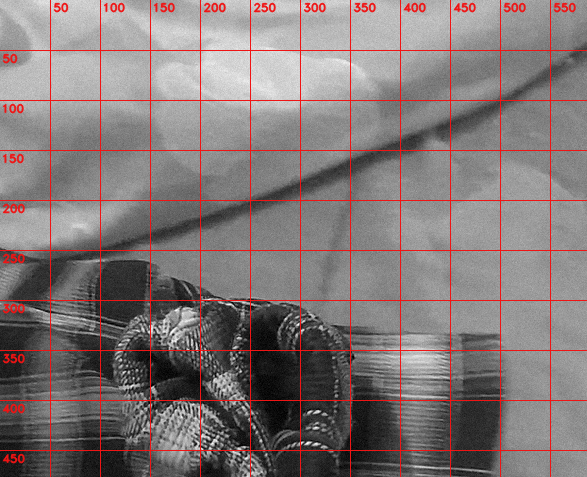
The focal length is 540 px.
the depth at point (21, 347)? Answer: about 237mm
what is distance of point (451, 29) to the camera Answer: about 267mm
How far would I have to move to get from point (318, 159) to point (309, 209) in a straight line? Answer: about 26mm
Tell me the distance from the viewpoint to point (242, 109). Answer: about 254mm
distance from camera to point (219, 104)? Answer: about 253mm
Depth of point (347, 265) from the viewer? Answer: about 249mm
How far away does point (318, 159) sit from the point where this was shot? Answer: about 273mm
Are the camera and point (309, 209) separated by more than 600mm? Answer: no
